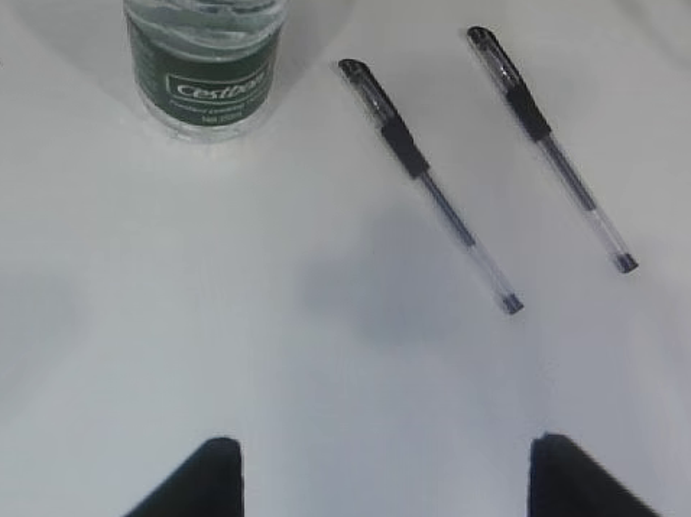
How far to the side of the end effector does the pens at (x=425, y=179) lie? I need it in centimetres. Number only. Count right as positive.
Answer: 2.1
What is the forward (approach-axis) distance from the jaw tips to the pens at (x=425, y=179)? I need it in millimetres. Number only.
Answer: 248
